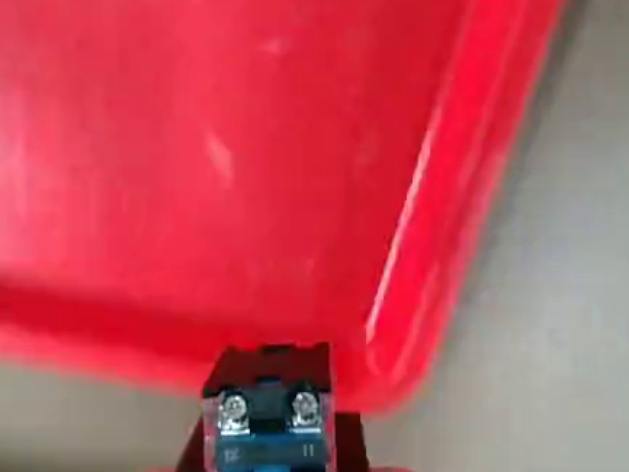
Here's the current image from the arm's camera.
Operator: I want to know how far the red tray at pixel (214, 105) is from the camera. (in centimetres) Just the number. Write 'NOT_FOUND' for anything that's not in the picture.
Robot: 23.6
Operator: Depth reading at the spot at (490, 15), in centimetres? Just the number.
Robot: 21.4
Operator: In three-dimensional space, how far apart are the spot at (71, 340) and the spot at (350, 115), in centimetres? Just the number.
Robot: 15.6
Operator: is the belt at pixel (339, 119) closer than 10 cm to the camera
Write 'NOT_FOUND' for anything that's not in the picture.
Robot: NOT_FOUND
